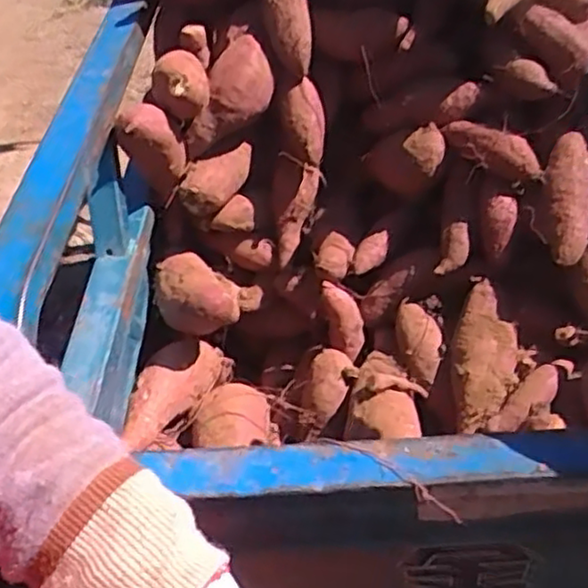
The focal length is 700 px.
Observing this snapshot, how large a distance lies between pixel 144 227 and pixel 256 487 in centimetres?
33.8

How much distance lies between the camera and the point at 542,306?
2.227 ft

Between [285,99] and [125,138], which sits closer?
[125,138]

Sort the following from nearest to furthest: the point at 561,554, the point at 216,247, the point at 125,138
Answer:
1. the point at 561,554
2. the point at 125,138
3. the point at 216,247

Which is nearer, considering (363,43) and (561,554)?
(561,554)

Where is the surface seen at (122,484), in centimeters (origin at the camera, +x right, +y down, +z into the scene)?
(-7.2, 8.0, 29.9)

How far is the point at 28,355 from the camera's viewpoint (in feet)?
1.066

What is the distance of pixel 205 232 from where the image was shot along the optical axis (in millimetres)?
765

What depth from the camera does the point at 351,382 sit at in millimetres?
701

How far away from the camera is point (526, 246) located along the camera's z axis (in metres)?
0.665

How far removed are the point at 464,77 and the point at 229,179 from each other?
0.851 feet

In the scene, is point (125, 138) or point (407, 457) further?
point (125, 138)

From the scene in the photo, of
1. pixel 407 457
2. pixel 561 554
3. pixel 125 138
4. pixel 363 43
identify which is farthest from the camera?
pixel 363 43

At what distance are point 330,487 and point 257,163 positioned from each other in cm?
39.8

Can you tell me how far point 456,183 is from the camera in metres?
0.686

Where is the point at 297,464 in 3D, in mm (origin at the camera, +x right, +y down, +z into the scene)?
(2, 119, 489)

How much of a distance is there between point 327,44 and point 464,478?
45.5 cm

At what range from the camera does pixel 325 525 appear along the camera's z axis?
0.525 m

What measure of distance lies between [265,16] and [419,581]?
1.810ft

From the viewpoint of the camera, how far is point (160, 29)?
813 mm

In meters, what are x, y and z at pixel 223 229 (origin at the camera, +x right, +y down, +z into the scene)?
(-0.075, -0.068, 0.755)

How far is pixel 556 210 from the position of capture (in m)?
0.638

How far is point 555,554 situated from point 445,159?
0.372 meters
